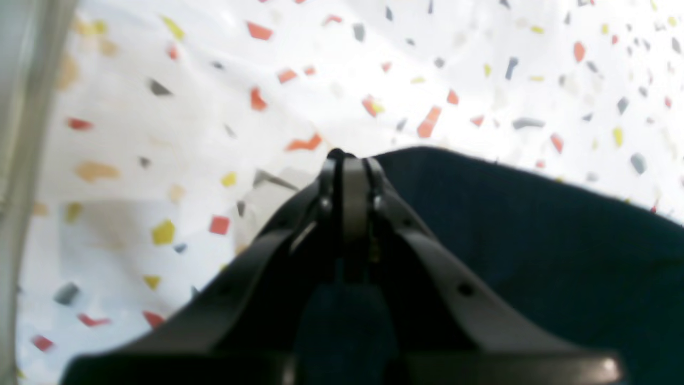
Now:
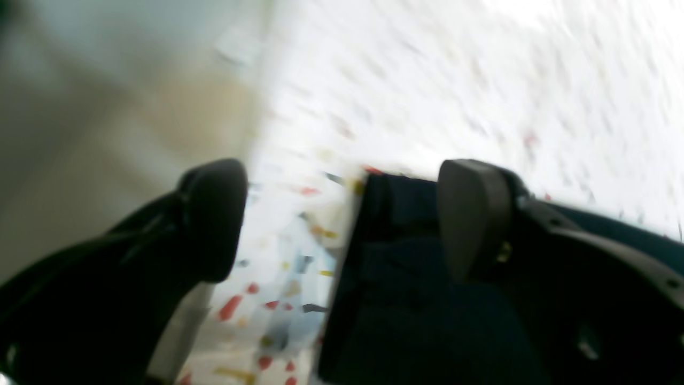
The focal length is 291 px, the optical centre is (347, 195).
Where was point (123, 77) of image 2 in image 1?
out of view
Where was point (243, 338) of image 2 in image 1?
out of view
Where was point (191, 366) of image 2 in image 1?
out of view
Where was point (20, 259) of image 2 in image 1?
out of view
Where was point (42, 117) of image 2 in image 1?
out of view
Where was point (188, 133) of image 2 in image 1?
out of view
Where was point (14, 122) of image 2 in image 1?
out of view
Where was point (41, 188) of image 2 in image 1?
out of view
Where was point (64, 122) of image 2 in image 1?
out of view
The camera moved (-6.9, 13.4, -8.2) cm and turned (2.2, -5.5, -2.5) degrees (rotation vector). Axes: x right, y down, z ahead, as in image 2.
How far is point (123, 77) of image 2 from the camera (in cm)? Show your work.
In image 1: out of view, so can't triangulate
Depth ≈ 21.9 cm
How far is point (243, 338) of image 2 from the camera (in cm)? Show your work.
In image 1: out of view, so can't triangulate
Depth ≈ 21.8 cm
